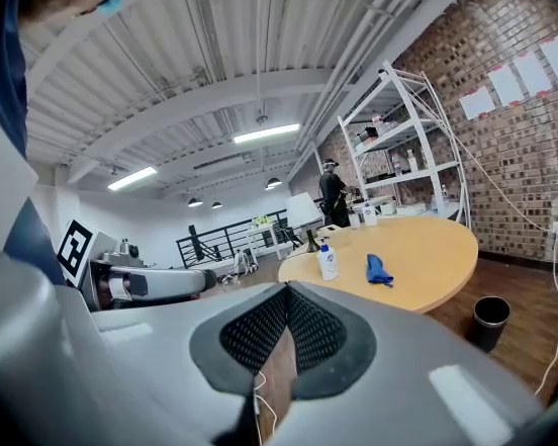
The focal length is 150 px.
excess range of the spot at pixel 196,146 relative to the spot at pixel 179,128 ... 78 cm
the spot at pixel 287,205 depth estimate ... 87 cm
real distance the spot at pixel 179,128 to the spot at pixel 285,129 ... 202 cm
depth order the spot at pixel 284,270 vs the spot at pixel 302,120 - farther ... the spot at pixel 302,120
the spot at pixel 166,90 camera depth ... 136 cm
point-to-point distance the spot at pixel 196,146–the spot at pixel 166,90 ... 175 cm
